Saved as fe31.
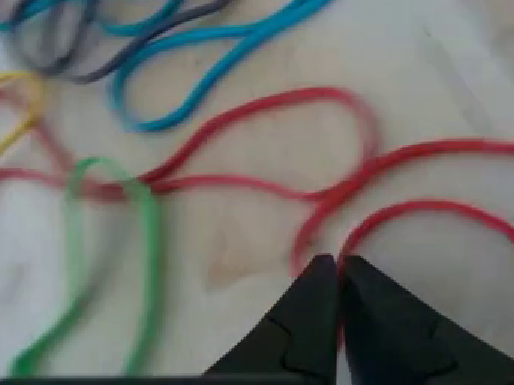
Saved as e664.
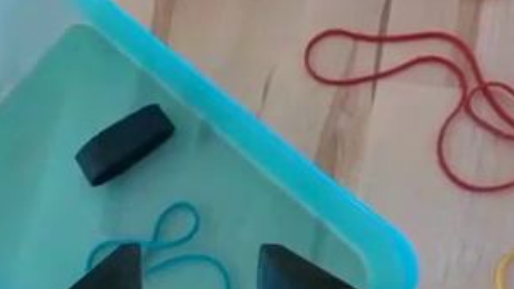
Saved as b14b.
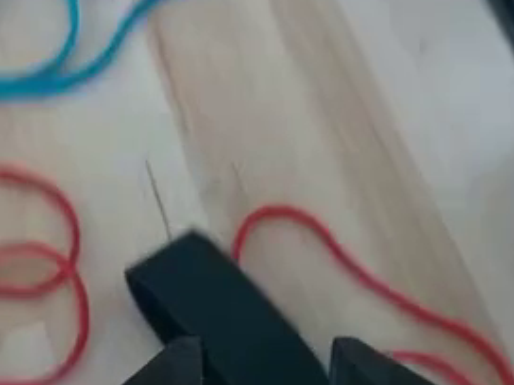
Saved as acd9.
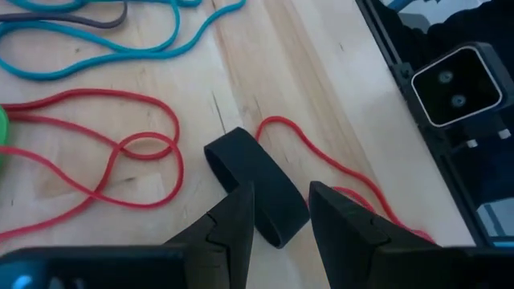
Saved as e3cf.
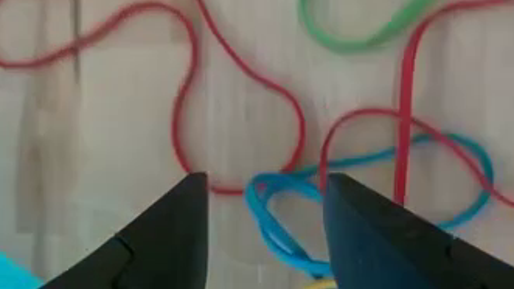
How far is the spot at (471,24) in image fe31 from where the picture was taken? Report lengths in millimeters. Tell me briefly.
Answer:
About 113 millimeters.
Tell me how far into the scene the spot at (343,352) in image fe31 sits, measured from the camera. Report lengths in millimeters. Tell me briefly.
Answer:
97 millimeters, roughly.
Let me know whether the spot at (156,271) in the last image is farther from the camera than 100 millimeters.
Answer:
No
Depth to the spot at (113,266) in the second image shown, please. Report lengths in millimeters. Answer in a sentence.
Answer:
The camera is 90 millimeters from the spot at (113,266) in the second image shown.
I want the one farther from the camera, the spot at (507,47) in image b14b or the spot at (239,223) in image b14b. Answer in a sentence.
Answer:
The spot at (507,47) in image b14b is further.
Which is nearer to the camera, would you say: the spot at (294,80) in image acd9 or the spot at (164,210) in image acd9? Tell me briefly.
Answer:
Looks like the spot at (164,210) in image acd9.
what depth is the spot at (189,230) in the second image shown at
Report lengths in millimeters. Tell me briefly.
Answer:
Maybe 294 millimeters.
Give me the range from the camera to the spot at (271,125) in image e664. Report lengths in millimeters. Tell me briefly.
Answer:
Looks like 307 millimeters.
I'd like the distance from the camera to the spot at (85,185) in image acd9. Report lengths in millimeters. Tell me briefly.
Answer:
Roughly 100 millimeters.
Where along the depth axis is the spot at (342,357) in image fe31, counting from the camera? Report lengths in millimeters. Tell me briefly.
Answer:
Somewhere near 99 millimeters.
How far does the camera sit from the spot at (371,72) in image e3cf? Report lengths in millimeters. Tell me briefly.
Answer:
About 161 millimeters.
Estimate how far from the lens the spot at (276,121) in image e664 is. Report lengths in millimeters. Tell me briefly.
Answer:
307 millimeters.
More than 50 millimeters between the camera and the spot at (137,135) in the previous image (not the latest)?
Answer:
Yes
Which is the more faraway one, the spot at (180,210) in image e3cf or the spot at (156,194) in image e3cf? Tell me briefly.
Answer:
Looks like the spot at (156,194) in image e3cf.
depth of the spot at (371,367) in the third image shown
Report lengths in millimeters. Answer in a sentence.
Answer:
It's 90 millimeters away.
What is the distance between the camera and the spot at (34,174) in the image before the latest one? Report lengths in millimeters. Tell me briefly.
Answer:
Around 94 millimeters.
